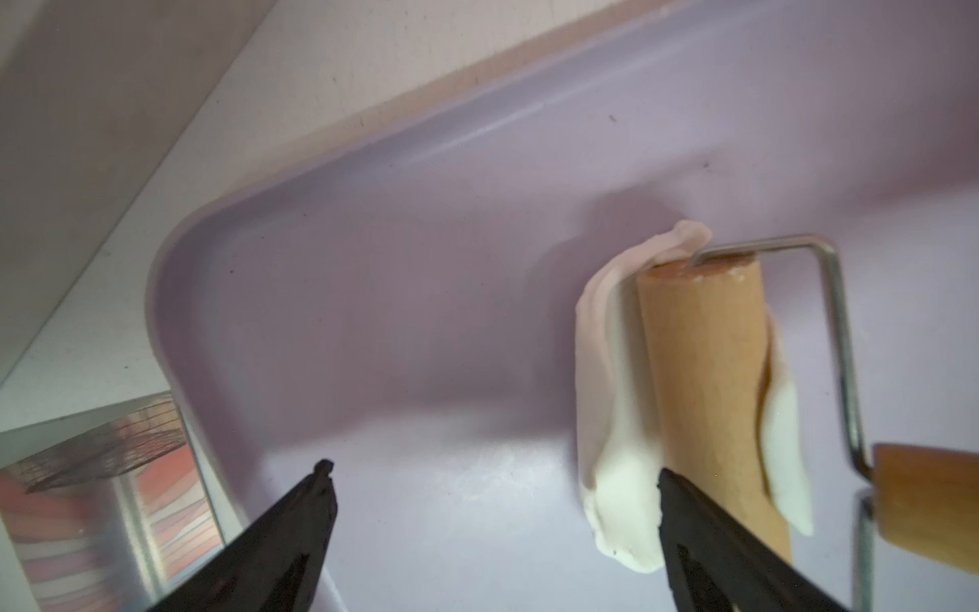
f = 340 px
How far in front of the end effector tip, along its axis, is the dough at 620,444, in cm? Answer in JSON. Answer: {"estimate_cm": 2.5}
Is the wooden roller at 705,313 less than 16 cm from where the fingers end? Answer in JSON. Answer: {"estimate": true}
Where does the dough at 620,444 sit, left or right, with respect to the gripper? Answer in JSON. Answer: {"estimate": "right"}
